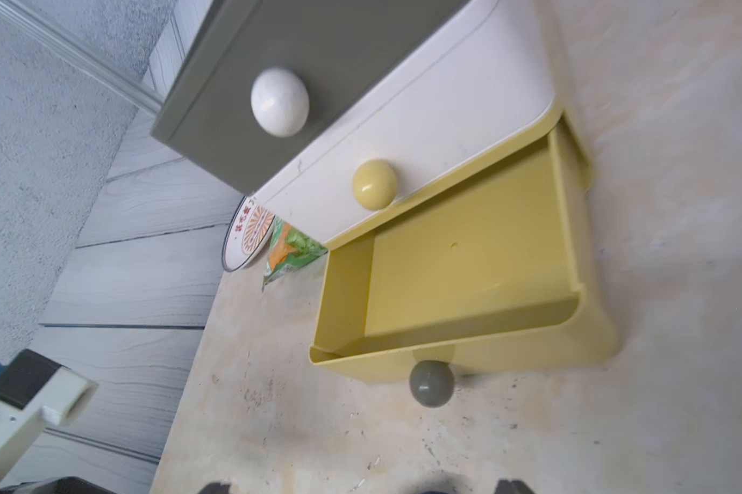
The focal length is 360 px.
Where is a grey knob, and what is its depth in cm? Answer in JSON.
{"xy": [433, 379], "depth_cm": 22.1}
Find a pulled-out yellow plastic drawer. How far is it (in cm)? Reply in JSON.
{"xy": [465, 285], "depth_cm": 27.3}
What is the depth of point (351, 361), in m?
0.259
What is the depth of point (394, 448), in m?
0.270
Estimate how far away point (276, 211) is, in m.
0.281
